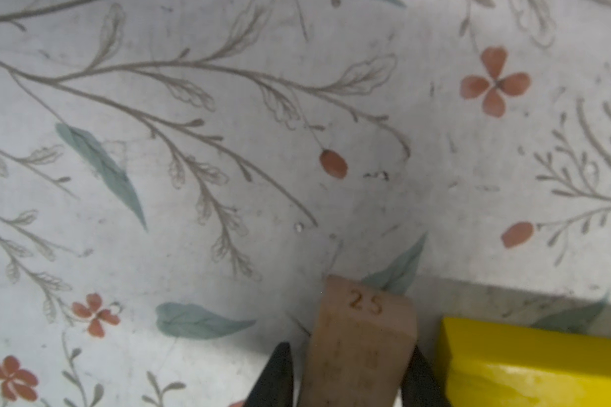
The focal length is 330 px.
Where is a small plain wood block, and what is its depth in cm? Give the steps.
Position in the image: (366, 326)
Edge pixels: (305, 370), (396, 394)
Size in the image = √((396 - 305)² + (394 - 370)²) = 94 px
Real size ≈ 2.4 cm
Distance from the camera = focal length · real size / size in the image = 330 · 2.4 / 94 = 8.4 cm
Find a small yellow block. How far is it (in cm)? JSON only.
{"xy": [558, 400], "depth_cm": 7.8}
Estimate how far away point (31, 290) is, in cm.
10.4
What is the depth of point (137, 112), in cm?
8.7
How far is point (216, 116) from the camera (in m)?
0.085
